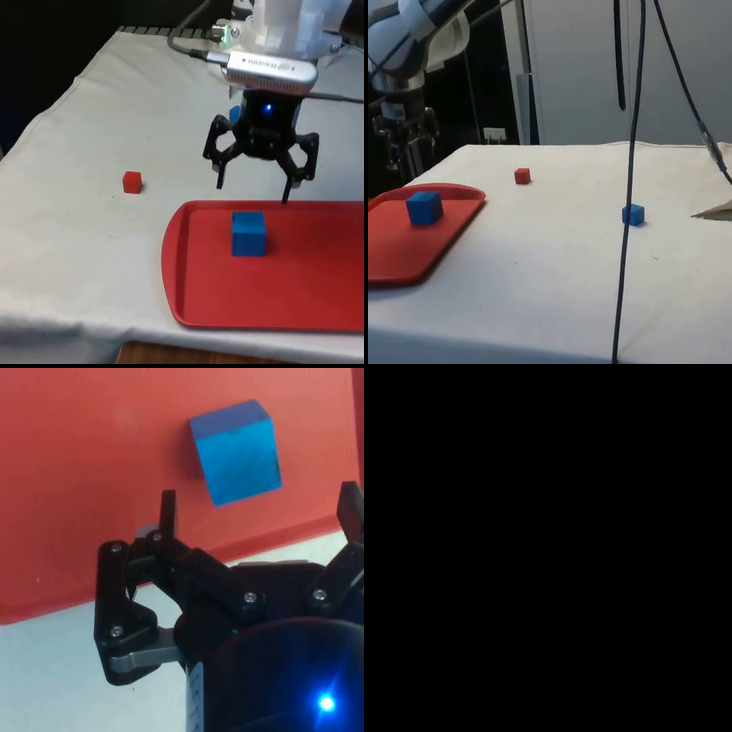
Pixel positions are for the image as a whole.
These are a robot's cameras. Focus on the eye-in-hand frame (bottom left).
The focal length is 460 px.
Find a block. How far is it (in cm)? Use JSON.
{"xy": [237, 452], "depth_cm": 29.5}
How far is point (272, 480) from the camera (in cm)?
30.7
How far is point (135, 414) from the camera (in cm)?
32.6
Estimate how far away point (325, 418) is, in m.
0.339
